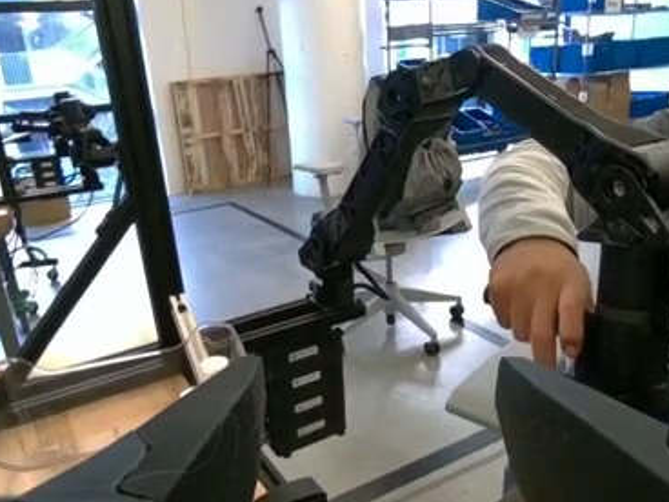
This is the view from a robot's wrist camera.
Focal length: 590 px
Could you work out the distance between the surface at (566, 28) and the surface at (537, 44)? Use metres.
0.31 metres
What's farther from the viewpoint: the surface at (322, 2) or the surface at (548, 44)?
the surface at (548, 44)
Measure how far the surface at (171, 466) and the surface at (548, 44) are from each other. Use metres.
5.88 metres
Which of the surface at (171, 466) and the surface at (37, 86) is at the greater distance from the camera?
the surface at (37, 86)
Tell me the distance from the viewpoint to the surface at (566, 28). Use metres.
5.30 metres
